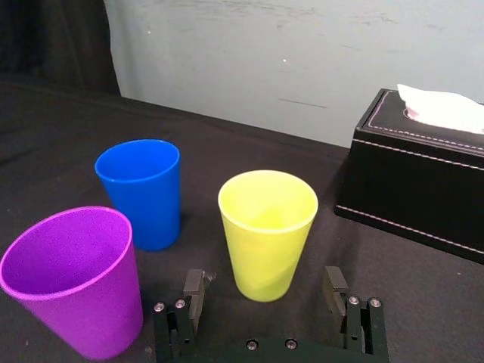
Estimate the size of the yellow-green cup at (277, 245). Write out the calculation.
Real size ≈ 9.0 cm
Edges: (261, 170), (287, 290)
Apparent size = sqrt((287 - 261)^2 + (290 - 170)^2) = 123 px
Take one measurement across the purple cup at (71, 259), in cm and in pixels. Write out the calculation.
Real size ≈ 8.7 cm
Edges: (32, 227), (142, 318)
Apparent size = sqrt((142 - 32)^2 + (318 - 227)^2) = 143 px
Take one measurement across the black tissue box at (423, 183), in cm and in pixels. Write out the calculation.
Real size ≈ 10.0 cm
Edges: (405, 237), (442, 128)
Apparent size = sqrt((442 - 405)^2 + (237 - 128)^2) = 115 px
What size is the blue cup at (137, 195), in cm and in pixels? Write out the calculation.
Real size ≈ 9.2 cm
Edges: (136, 140), (138, 247)
Apparent size = sqrt((138 - 136)^2 + (247 - 140)^2) = 107 px
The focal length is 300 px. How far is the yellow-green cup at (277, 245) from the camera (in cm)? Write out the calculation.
Depth = focal length * real size / apparent size = 300 * 9.0 / 123 = 22.0 cm
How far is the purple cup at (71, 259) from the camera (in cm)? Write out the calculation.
Depth = focal length * real size / apparent size = 300 * 8.7 / 143 = 18.3 cm
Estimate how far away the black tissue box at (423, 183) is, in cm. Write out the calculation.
Depth = focal length * real size / apparent size = 300 * 10.0 / 115 = 26.1 cm
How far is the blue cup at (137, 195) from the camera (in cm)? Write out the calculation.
Depth = focal length * real size / apparent size = 300 * 9.2 / 107 = 25.8 cm
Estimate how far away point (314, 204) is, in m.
0.18
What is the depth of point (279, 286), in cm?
20.9
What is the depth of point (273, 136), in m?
0.44
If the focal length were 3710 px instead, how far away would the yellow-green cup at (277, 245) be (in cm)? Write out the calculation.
Depth = focal length * real size / apparent size = 3710 * 9.0 / 123 = 271.5 cm
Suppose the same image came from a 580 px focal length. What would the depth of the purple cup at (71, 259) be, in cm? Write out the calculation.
Depth = focal length * real size / apparent size = 580 * 8.7 / 143 = 35.3 cm
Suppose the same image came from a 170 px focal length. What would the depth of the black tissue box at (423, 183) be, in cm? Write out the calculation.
Depth = focal length * real size / apparent size = 170 * 10.0 / 115 = 14.8 cm
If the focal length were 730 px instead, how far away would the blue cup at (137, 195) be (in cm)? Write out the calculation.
Depth = focal length * real size / apparent size = 730 * 9.2 / 107 = 62.8 cm
